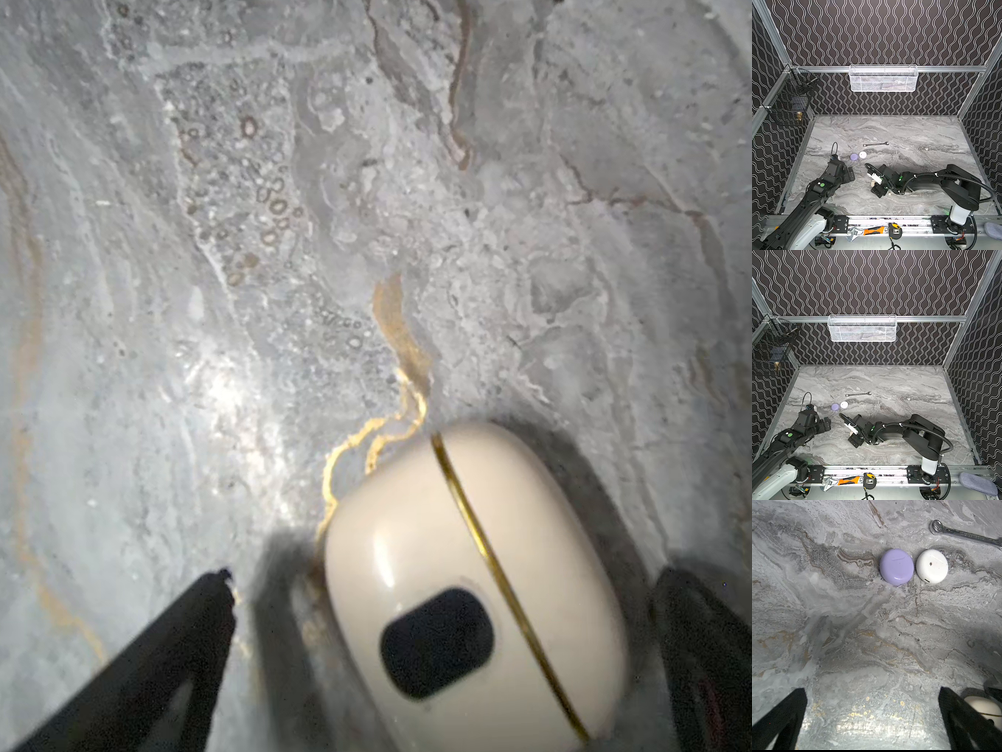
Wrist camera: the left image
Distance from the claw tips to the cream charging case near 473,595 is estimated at 1.5 cm.
